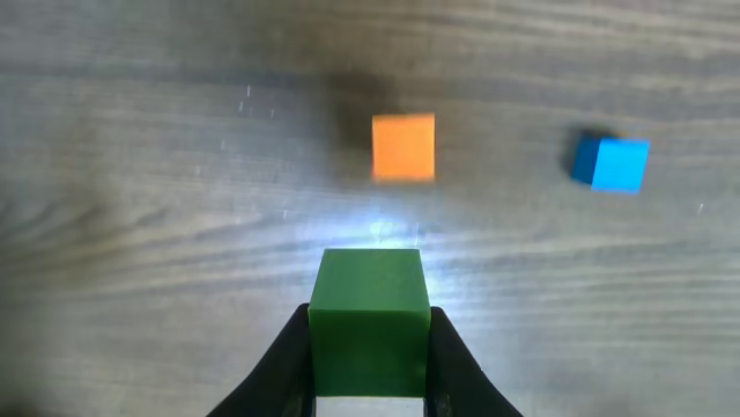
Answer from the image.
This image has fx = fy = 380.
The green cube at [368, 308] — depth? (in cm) 8.0 cm
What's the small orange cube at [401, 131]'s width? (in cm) 2.9 cm
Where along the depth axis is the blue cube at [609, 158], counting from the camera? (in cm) 20.5 cm
